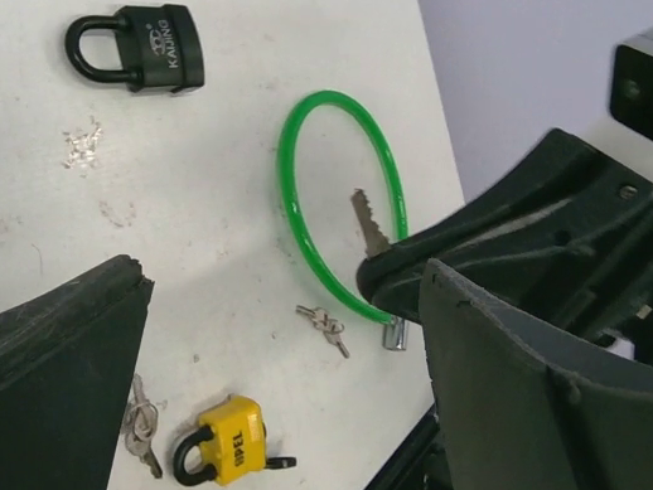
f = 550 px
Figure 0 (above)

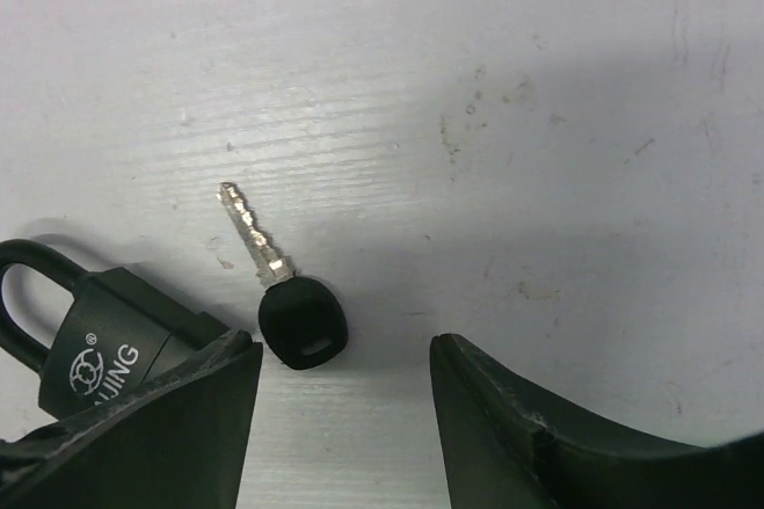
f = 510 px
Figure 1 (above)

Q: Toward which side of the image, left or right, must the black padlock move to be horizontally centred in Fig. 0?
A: Right.
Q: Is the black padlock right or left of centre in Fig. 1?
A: Left.
